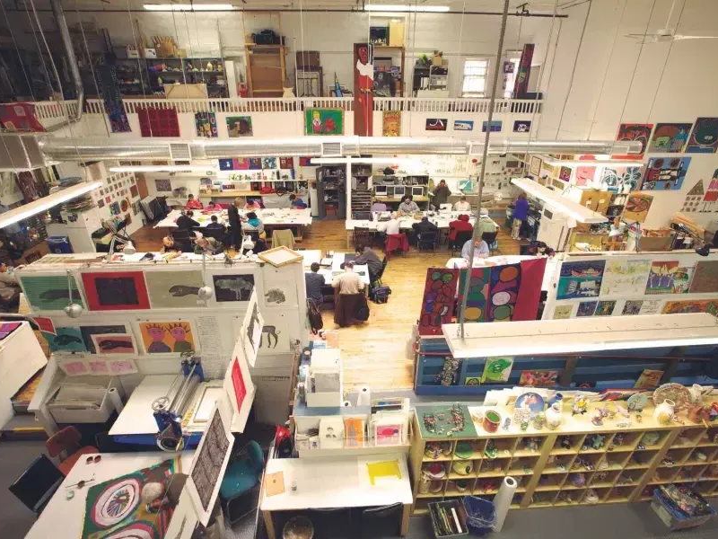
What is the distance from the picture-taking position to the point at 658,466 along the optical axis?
4.42 m

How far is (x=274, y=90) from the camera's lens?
11.5m

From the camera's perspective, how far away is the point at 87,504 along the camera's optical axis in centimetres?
362

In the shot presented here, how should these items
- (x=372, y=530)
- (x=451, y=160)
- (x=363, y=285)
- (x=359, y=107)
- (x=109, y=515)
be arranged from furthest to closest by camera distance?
(x=451, y=160)
(x=359, y=107)
(x=363, y=285)
(x=372, y=530)
(x=109, y=515)

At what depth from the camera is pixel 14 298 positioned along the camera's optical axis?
24.8 feet

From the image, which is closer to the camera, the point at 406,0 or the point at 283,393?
the point at 283,393

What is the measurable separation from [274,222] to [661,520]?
9.23m

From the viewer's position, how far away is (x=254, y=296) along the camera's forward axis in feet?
13.0

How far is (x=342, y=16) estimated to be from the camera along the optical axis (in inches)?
461

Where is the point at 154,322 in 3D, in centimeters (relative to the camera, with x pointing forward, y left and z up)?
(454, 239, -63)

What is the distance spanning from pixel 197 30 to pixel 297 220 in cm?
663

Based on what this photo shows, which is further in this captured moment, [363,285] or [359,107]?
[359,107]

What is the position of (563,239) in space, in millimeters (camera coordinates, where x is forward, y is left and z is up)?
(9459, -4938, 728)

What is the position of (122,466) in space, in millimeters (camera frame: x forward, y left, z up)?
(3978, 2430, -2023)

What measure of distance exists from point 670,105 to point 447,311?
7.41 metres

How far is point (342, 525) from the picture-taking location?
13.9 ft

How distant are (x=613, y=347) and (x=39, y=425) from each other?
7.03 meters

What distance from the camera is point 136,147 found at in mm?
6570

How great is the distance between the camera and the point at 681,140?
8.91 m

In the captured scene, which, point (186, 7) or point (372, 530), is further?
point (186, 7)

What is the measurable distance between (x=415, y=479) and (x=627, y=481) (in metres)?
2.57

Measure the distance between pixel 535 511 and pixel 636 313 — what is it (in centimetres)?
334

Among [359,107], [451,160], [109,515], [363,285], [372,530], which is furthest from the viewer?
[451,160]
